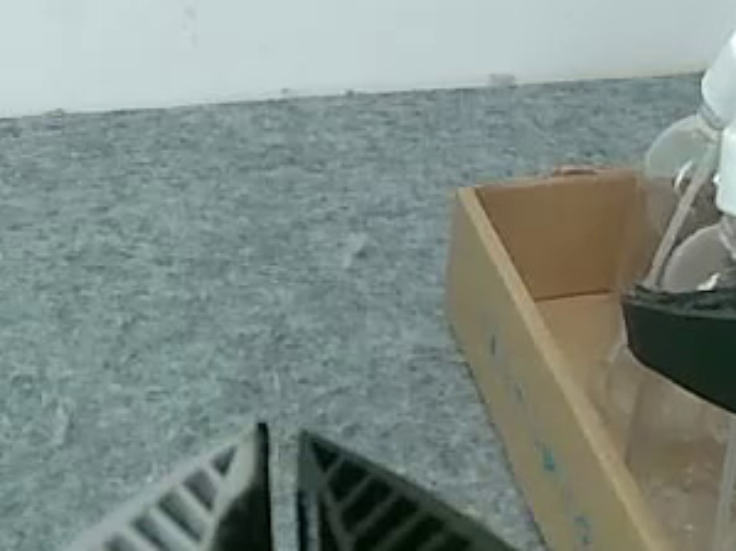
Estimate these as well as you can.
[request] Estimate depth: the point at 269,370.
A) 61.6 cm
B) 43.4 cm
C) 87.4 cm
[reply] B
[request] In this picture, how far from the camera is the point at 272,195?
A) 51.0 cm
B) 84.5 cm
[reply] A
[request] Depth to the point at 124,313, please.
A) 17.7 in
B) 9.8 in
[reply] A
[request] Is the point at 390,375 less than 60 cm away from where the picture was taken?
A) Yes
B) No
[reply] A
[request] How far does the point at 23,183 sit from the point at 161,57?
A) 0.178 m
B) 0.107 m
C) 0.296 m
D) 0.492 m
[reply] B
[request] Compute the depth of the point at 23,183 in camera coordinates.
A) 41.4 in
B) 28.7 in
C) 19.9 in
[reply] C
